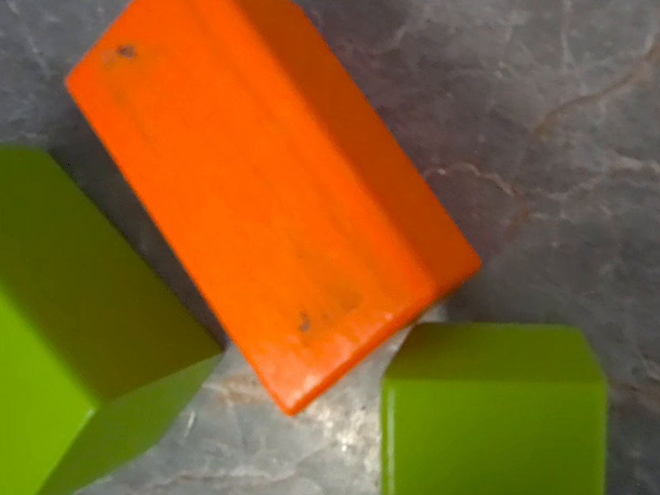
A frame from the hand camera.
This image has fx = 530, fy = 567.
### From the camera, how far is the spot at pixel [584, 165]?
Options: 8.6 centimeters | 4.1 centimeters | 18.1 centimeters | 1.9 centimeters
8.6 centimeters

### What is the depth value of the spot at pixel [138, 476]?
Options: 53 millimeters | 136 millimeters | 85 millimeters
136 millimeters

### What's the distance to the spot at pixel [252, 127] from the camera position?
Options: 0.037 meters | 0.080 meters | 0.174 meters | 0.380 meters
0.080 meters

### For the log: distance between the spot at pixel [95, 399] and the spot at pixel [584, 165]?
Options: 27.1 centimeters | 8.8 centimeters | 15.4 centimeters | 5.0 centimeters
8.8 centimeters

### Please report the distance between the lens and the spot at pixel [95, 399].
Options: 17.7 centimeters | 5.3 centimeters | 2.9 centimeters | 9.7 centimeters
9.7 centimeters

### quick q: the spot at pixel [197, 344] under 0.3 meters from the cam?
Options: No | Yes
Yes

